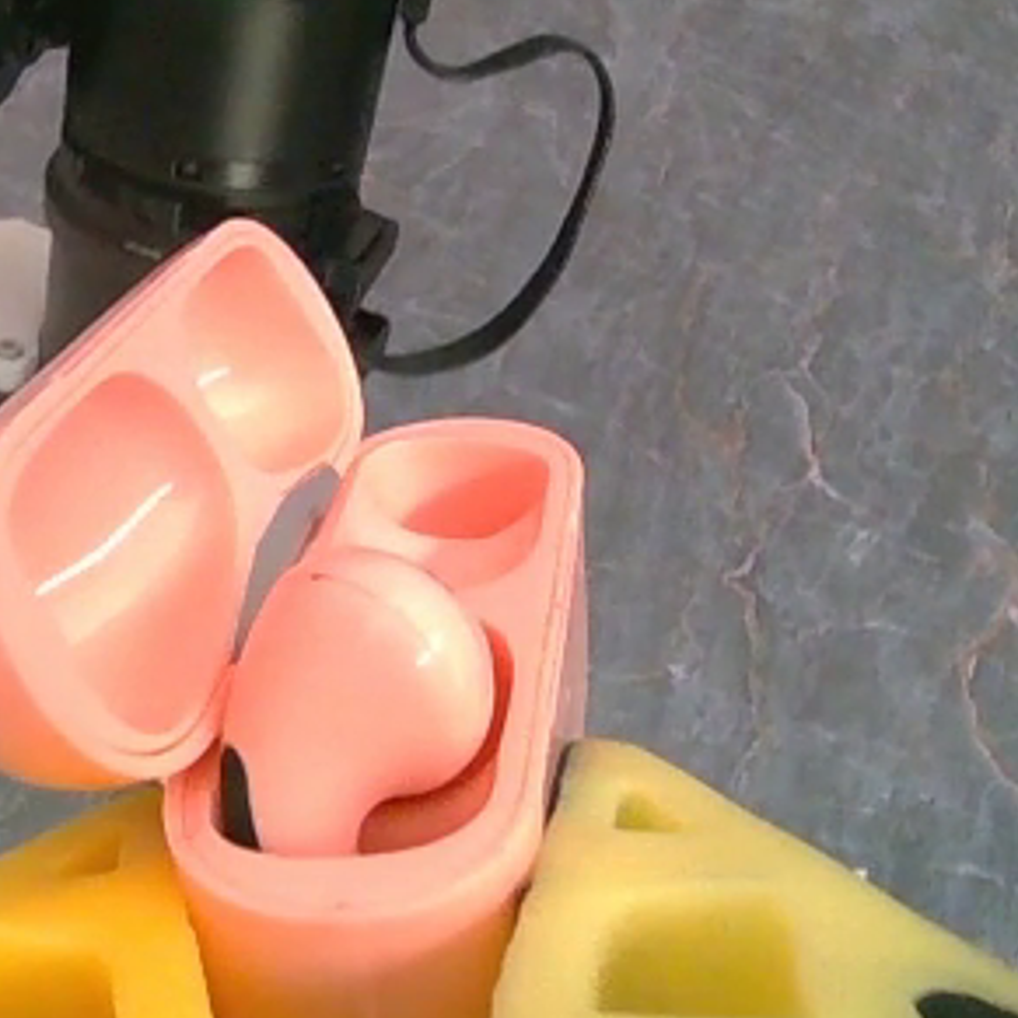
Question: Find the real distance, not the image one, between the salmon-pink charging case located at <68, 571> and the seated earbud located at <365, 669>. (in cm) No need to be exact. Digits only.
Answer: 2

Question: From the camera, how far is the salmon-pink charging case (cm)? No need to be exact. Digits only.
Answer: 8

